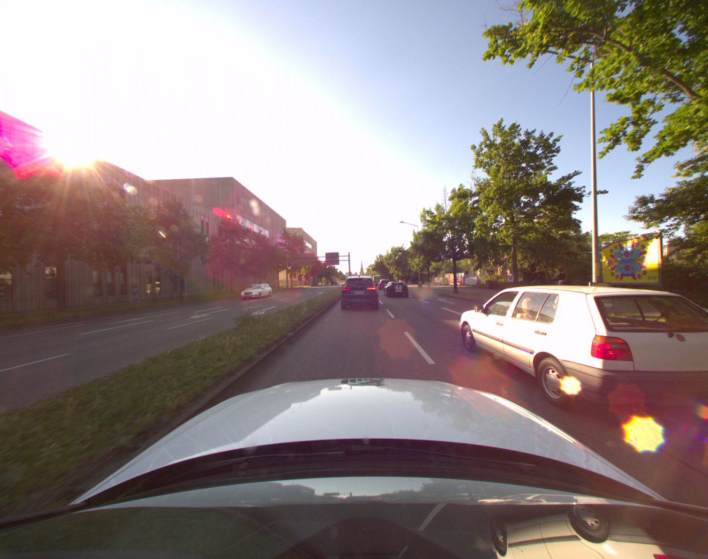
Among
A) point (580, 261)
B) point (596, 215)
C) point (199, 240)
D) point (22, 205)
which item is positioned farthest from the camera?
point (199, 240)

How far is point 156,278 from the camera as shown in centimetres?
3129

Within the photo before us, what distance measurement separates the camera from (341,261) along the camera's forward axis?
62.0m

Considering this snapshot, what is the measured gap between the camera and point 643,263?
15.0 meters

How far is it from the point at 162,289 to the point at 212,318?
26.5m

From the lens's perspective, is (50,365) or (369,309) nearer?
(50,365)

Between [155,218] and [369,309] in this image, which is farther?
[155,218]

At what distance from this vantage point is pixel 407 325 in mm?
8780

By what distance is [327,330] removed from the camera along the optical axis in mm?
8148

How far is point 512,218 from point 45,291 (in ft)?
108

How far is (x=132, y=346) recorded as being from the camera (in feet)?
21.8

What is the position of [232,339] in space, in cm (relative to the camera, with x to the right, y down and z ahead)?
(-251, 120, 524)

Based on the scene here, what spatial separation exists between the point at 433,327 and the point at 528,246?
60.4ft

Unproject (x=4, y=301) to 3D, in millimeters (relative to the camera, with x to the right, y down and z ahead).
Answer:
(-23880, 1562, 17860)

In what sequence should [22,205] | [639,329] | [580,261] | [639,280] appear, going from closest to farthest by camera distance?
[639,329], [22,205], [639,280], [580,261]

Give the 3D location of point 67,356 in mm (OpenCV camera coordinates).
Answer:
(-6510, 1722, 5910)

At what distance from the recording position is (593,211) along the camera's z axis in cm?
995

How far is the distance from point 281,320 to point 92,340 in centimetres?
545

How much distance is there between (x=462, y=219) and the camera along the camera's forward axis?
23150 millimetres

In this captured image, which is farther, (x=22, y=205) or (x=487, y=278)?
(x=487, y=278)

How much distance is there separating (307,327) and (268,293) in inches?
891

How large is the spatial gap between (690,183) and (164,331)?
2210 cm

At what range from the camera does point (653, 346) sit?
7.51 ft
